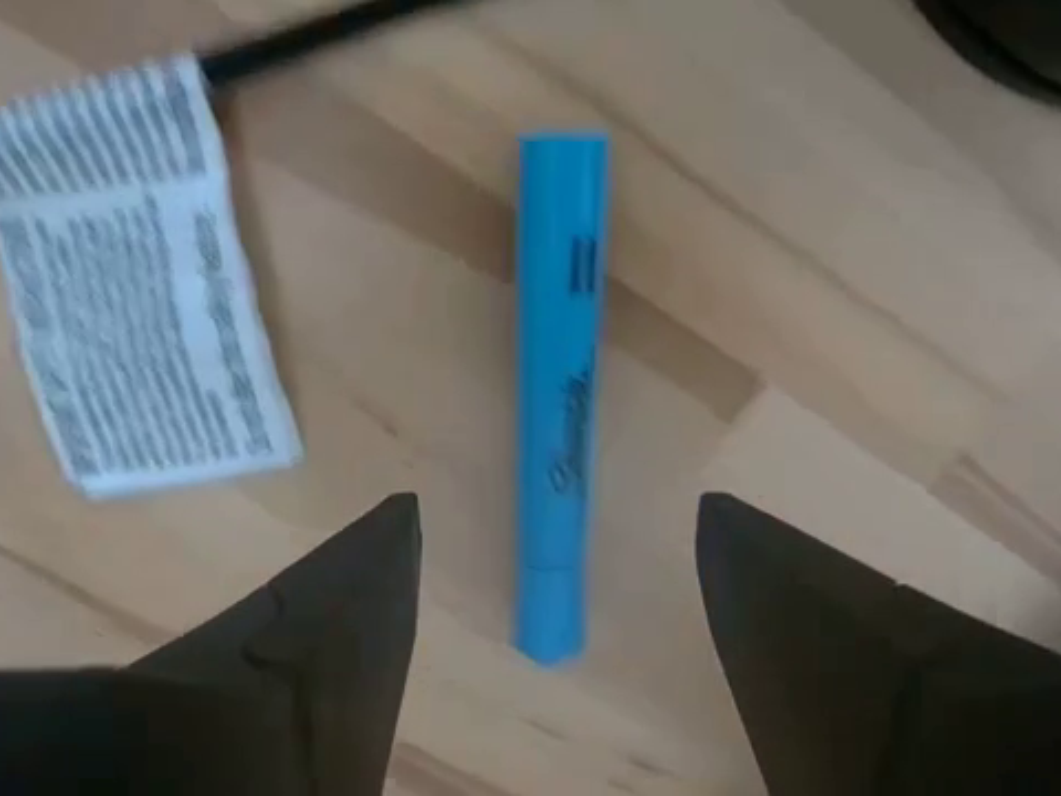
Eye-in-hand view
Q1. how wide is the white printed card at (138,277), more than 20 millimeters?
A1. yes

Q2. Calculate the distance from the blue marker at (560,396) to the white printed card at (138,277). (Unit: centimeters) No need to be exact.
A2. 9

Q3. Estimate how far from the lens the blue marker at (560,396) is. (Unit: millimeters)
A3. 151

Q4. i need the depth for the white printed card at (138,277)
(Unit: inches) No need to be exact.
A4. 6

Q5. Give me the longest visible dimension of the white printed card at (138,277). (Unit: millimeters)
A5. 87

